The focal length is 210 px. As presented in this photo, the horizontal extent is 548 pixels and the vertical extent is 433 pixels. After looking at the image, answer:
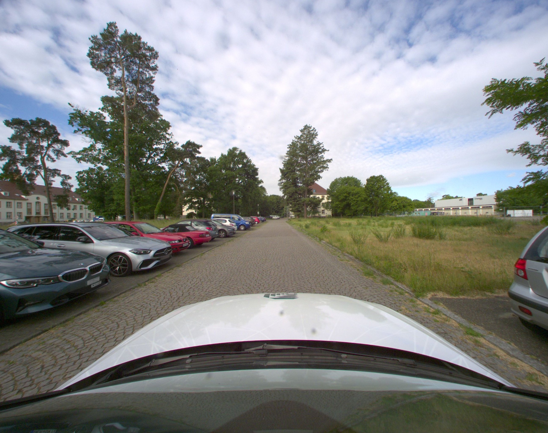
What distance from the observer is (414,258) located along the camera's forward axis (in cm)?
550

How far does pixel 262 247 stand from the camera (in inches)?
391

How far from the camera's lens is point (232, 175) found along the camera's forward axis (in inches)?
2749

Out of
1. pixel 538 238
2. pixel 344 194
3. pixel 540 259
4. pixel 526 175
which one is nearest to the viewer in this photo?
pixel 540 259

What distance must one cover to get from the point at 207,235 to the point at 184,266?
4216mm

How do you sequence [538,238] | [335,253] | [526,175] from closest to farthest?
[538,238] < [526,175] < [335,253]

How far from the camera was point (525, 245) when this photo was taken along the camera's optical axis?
8.05 feet

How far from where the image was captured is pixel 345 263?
22.0ft

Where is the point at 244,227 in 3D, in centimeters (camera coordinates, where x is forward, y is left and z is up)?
(2403, 386, -145)

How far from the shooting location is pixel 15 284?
9.87 feet

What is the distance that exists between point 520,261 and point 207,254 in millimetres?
8927

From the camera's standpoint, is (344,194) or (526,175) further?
(344,194)

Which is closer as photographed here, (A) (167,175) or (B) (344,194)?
(A) (167,175)

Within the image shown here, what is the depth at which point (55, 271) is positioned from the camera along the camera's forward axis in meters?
3.40

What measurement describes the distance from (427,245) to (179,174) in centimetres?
5029

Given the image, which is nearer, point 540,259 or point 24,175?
point 540,259

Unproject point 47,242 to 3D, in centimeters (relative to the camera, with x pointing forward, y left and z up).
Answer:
(470, 529, -62)

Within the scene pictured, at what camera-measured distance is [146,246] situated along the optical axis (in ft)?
19.4

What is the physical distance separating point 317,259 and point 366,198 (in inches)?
1984

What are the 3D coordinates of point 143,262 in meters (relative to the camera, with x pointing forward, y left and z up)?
(5.70, 3.73, -1.29)

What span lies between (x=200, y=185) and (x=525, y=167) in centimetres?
6510

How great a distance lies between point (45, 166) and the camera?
41.2m

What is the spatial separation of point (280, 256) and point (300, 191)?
57.3 meters
